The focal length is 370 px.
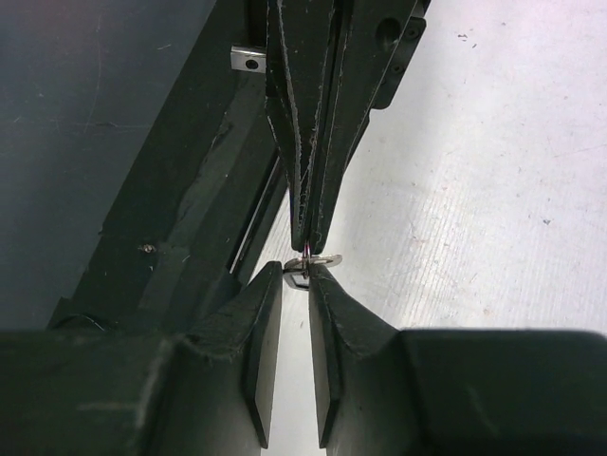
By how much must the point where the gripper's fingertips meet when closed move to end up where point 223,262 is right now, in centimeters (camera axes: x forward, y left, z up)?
(18.7, 6.7, -1.3)

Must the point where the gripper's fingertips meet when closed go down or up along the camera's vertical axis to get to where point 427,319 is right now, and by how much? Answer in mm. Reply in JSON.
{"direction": "down", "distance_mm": 57}

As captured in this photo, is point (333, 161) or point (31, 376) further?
point (333, 161)

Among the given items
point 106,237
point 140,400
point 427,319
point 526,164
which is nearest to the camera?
point 140,400

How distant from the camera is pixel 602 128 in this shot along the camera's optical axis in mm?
329

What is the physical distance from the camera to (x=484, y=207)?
322 mm

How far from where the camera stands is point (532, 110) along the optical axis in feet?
1.12

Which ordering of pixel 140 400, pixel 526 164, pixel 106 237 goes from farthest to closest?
pixel 106 237 > pixel 526 164 > pixel 140 400

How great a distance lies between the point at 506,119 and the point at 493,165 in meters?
0.05

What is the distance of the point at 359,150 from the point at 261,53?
19.5 centimetres

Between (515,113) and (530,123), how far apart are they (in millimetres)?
16

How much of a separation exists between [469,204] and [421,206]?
1.63 inches

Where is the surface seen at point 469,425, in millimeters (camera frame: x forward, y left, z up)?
(29, -13, -16)

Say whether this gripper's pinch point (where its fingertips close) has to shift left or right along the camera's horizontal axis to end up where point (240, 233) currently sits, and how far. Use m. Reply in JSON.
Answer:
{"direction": "left", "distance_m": 0.053}

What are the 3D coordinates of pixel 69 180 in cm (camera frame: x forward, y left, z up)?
(37.5, 23.5, 4.7)

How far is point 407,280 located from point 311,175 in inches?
8.24

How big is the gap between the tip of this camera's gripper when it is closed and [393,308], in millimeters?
184

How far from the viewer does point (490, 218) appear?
31.9cm

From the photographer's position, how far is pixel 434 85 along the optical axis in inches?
14.14

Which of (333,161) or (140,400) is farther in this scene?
(333,161)

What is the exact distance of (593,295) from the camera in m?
0.29

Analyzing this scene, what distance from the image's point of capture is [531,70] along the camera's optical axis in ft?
1.15

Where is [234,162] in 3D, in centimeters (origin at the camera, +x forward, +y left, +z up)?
(36.0, 6.4, 6.1)

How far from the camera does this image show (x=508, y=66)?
355mm

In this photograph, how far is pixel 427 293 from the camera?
0.31m

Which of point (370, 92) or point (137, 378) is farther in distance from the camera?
point (370, 92)
